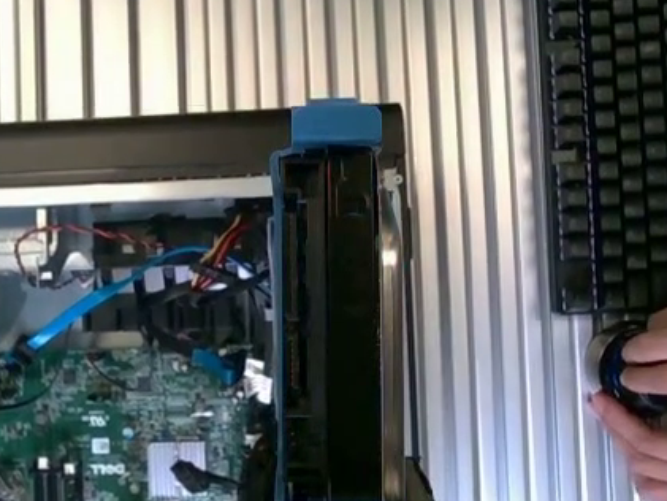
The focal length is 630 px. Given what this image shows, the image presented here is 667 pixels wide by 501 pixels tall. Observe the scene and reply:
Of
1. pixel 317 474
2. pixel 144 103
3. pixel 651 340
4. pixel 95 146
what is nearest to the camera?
pixel 317 474

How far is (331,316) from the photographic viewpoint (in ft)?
0.376

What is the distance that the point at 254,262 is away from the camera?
39.9 cm

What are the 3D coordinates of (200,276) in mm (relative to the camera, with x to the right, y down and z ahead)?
(-68, 13, 316)

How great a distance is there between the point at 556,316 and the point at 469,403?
9.9 cm

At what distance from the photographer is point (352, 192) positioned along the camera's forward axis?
0.117 m

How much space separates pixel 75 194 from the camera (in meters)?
0.329

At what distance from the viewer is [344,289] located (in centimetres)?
11.5

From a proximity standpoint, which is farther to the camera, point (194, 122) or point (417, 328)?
point (417, 328)

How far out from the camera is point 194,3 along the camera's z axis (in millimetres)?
507

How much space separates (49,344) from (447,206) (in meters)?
0.336

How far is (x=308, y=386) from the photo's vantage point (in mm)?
114

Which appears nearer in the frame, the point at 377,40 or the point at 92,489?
the point at 92,489

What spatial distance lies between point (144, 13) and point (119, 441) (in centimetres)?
34.9

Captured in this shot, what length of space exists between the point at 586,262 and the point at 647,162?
0.088 meters

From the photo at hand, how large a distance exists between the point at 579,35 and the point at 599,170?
10.8 centimetres

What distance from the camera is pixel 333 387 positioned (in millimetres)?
113

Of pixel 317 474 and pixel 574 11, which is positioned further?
pixel 574 11

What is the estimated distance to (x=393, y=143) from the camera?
1.103ft

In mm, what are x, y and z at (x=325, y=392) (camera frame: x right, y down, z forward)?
(-2, 26, 113)

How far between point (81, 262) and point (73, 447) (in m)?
0.171

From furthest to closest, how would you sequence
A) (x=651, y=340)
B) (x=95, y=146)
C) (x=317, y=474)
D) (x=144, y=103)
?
(x=144, y=103), (x=651, y=340), (x=95, y=146), (x=317, y=474)

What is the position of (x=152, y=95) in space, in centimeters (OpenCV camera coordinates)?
(-15.0, -12.8, 50.4)
